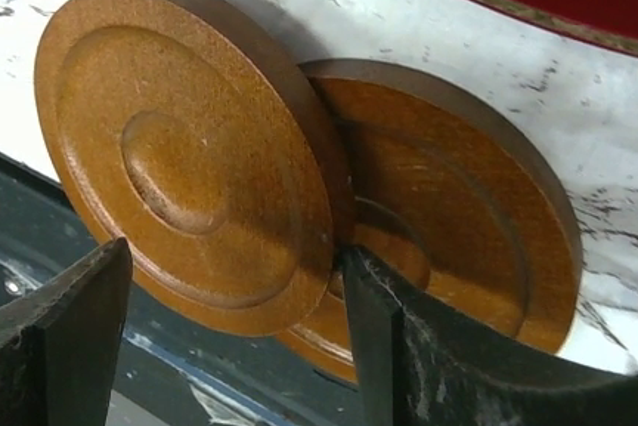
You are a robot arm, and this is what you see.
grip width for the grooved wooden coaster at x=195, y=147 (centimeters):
10.2
